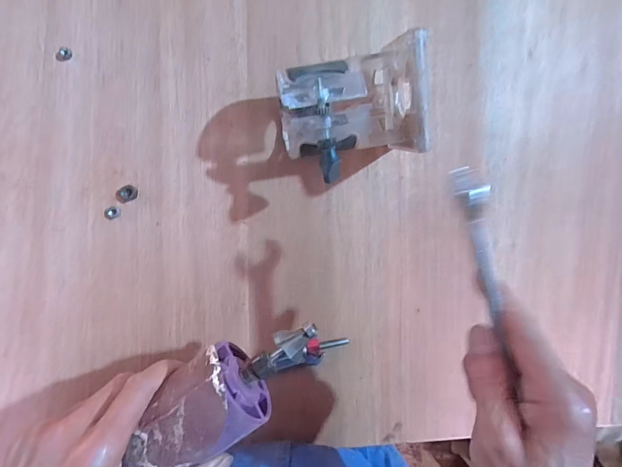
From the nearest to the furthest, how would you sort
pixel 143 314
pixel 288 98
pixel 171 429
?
pixel 171 429
pixel 288 98
pixel 143 314

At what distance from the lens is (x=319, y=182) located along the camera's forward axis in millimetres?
346

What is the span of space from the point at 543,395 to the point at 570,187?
27.3 centimetres

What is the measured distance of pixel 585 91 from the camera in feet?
1.215

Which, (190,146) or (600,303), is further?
(600,303)

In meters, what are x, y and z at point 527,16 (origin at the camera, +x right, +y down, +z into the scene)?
(0.210, -0.210, 0.355)

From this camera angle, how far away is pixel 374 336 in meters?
0.367

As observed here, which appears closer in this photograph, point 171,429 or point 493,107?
point 171,429

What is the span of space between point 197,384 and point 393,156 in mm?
258

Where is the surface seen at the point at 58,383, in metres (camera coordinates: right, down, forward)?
(-0.231, 0.138, 0.335)

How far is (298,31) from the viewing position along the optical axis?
332mm

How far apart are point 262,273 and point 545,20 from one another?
37.0cm

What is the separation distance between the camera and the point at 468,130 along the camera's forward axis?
362mm

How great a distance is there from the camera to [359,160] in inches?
13.75

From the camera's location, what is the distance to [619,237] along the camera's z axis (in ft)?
1.288

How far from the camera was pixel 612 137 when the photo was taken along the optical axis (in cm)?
37.9

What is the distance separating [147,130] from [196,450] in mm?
256

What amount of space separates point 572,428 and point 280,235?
0.248 meters

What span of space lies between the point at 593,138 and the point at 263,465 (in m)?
0.444

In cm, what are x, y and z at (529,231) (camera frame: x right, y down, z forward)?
(22.6, -0.2, 38.0)

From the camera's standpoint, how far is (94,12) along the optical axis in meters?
0.312

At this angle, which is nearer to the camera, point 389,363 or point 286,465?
point 286,465

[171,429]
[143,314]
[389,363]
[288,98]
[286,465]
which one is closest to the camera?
[171,429]
